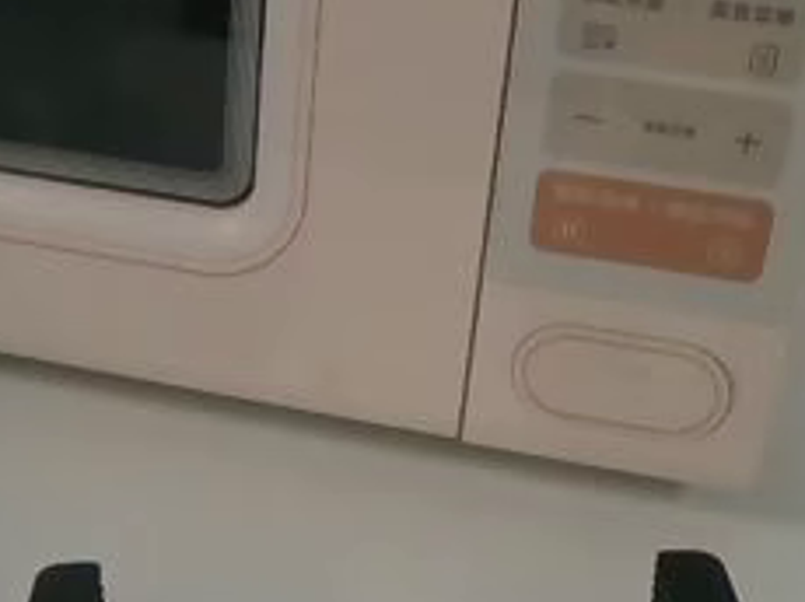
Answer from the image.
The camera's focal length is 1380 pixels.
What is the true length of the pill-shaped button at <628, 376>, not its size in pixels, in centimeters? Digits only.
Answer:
5.7
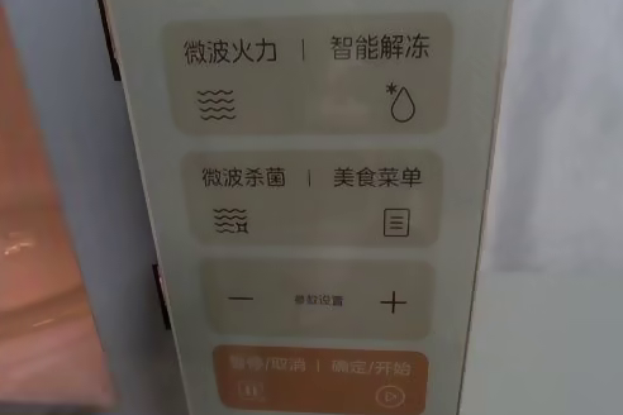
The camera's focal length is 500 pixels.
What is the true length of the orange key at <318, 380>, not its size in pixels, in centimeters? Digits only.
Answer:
5.8
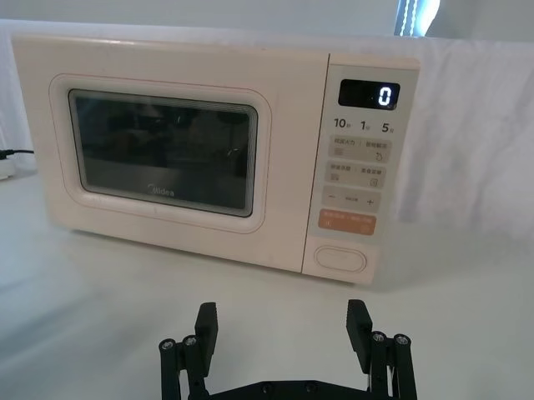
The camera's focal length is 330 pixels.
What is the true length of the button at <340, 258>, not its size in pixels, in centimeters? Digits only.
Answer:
5.6
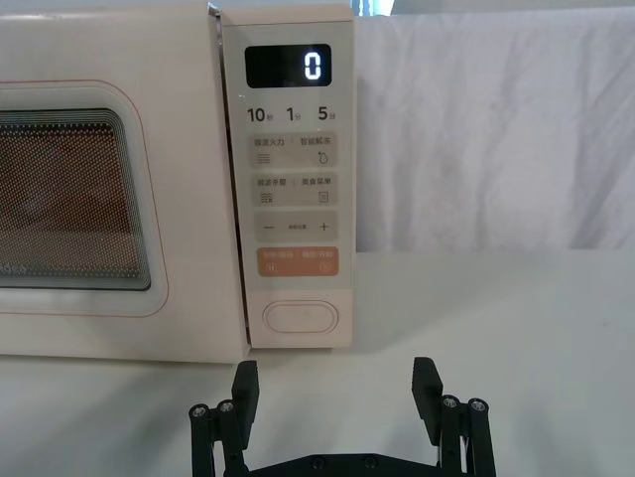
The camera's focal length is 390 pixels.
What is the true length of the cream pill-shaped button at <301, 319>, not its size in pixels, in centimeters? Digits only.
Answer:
5.6
